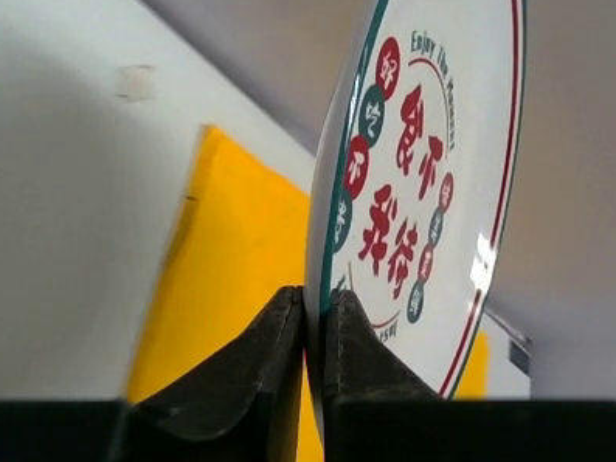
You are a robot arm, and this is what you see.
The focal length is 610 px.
Seen from the camera, the plate at pixel column 432, row 151 lies at a depth of 215 millimeters.
Measured from the camera, pixel column 59, row 93 is 326 millimeters away.
Judging by eye, the mat at pixel column 218, row 265 is 412 millimeters from the camera.
Between pixel column 62, row 50 and pixel column 218, row 344, the more distant from the lens is pixel column 218, row 344.
From the lens, pixel column 194, row 211 is about 399 millimeters away.
Between pixel column 345, row 126 and pixel column 204, row 48, the one that comes first in depth is pixel column 345, row 126.
The picture puts pixel column 615, row 366 at a depth of 947 millimeters.
